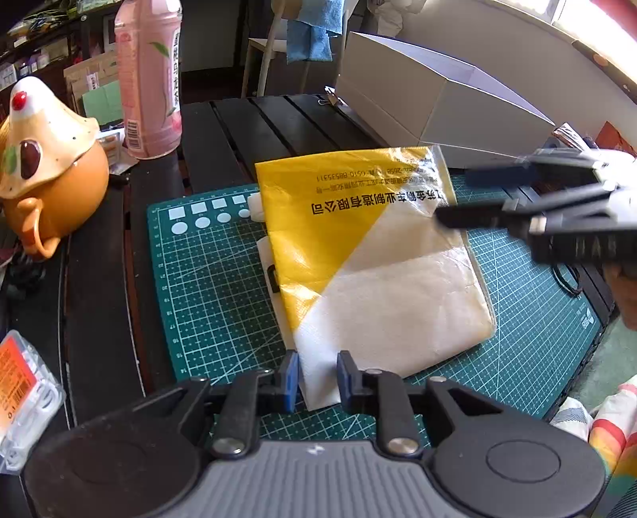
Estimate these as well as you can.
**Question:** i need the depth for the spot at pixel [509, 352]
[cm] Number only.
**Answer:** 20.5

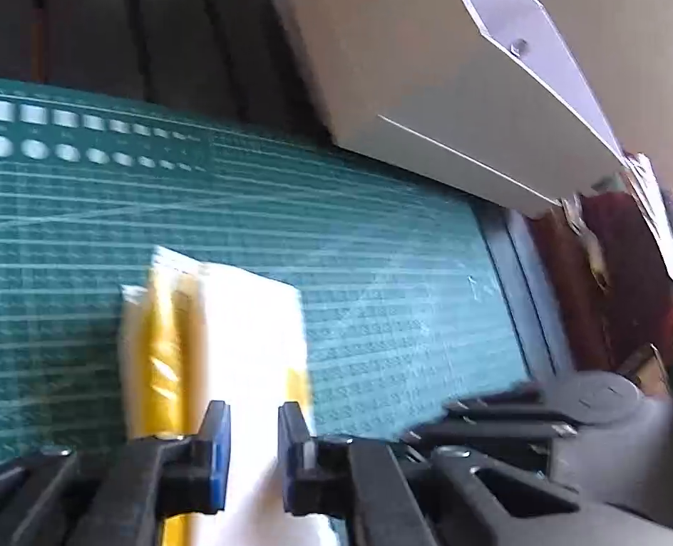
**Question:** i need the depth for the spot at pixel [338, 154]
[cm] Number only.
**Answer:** 33.9

